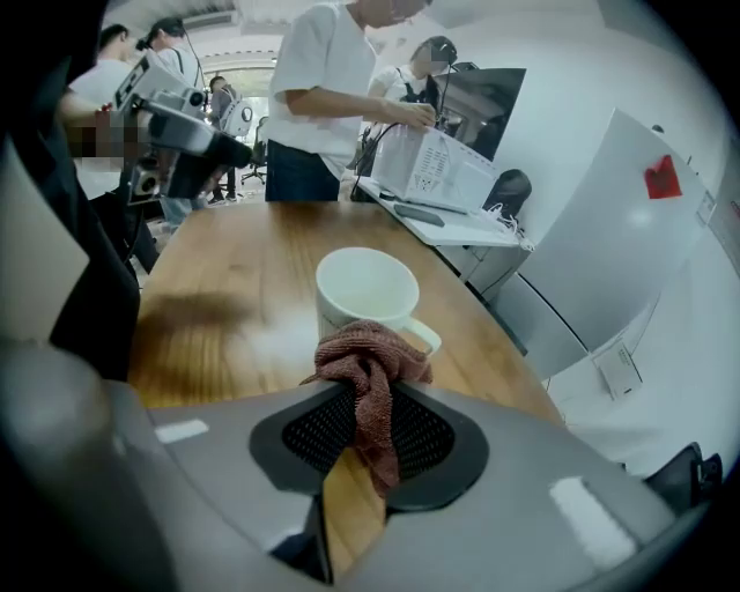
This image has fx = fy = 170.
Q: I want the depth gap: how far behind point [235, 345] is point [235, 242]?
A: Around 11.8 cm, I think.
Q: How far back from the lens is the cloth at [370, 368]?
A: About 10.0 cm from the camera.
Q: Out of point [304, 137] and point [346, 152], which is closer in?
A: Point [304, 137] is the nearer one.
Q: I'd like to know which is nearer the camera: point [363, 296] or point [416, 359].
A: Point [416, 359] is the nearer one.
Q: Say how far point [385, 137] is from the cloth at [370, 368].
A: 76.7 cm or so.
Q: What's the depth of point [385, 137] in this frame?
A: 52.7 cm from the camera.
